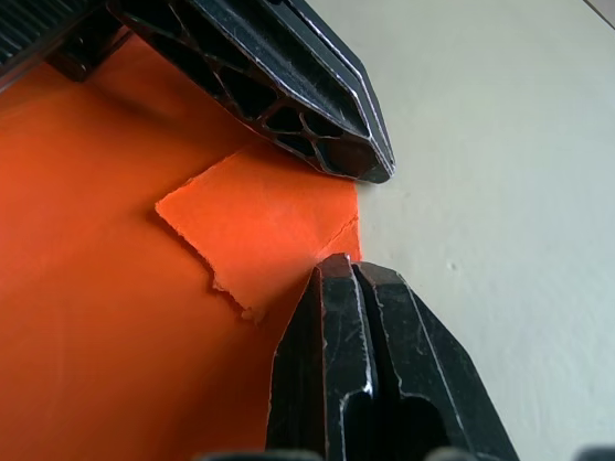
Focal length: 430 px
- what depth is the spot at pixel (193, 252) at
- around 10.0 cm
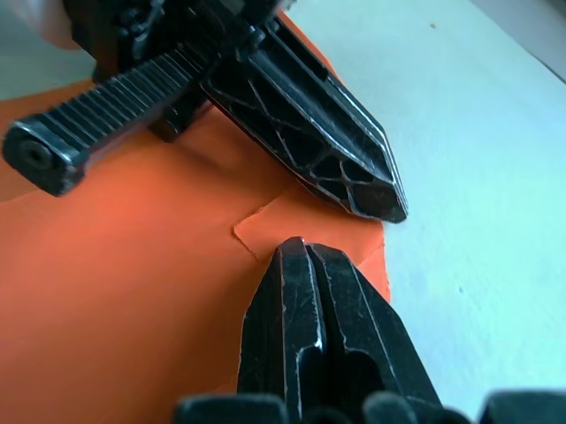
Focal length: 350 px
- what depth is the spot at pixel (497, 191) at
- around 14.3 cm
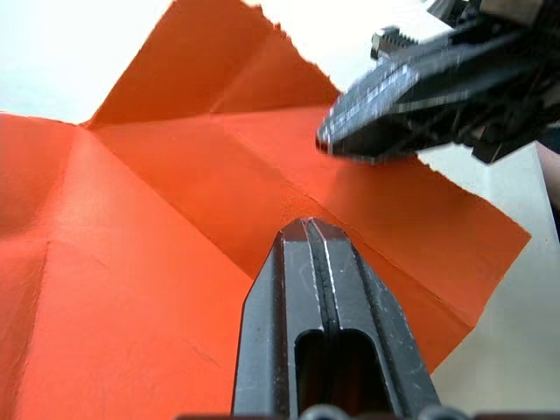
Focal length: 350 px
- what depth is the spot at pixel (430, 258) at
- around 11.0 cm
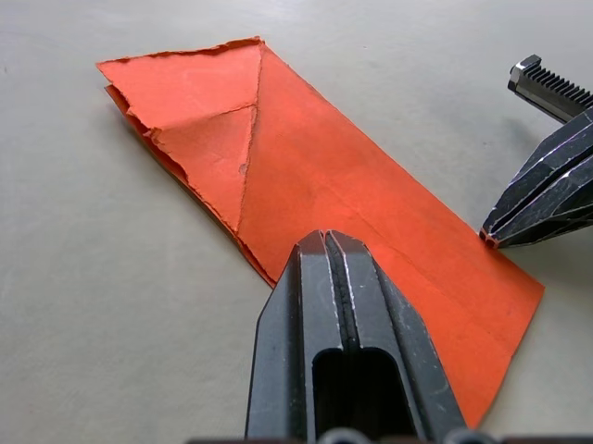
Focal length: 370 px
- what depth is the spot at pixel (214, 178) at
- around 10.9 cm
